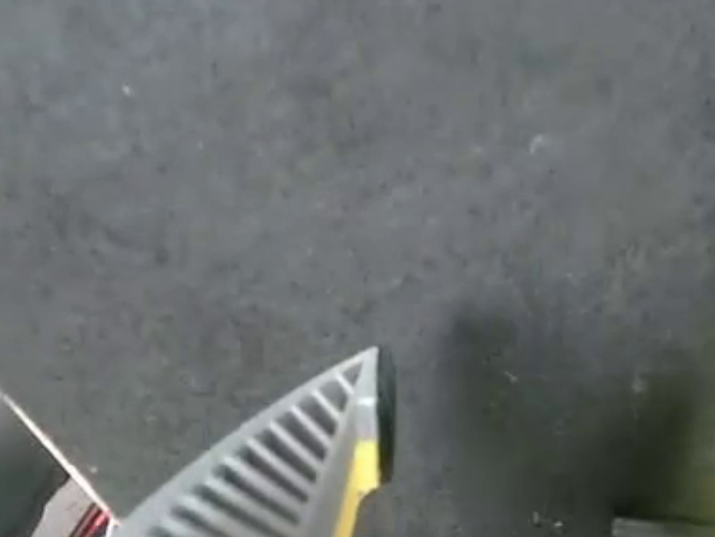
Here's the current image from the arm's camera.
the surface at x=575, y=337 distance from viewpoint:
14.5 cm
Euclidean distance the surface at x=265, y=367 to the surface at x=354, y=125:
4.8 cm
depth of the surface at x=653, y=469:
15.0 cm
